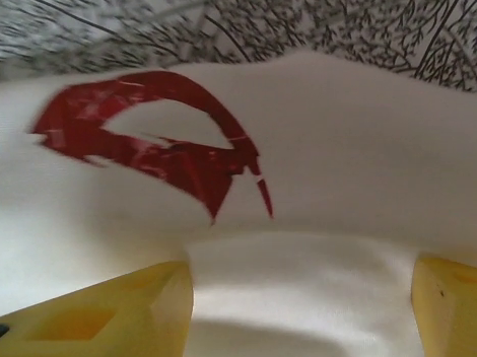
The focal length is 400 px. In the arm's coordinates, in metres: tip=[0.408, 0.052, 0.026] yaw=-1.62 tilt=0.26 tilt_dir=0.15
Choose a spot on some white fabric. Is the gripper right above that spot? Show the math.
White fabric: pixel (390, 165)
Spot straight below the gripper: (302, 278)
Gap right in the picture ≈ 0.020 m
Gap up in the picture ≈ 0.028 m
Picture right, in the arm's axes = (cos(yaw), sin(yaw)) = (cos(-1.62), sin(-1.62)) = (-0.049, -0.999)
Picture up, in the arm's axes = (-sin(yaw), cos(yaw)) = (0.999, -0.049)
Move = gap right · picture right + gap up · picture up = 0.020 · (-0.049, -0.999) + 0.028 · (0.999, -0.049) = (0.027, -0.021) m
New position = tip + move = (0.408, 0.052) + (0.027, -0.021) = (0.435, 0.031) m
Length of the move = √(0.027² + (-0.021)²) = 0.034 m
Lined up (within 0.02 m)? 0.034 ≥ 0.02, so no
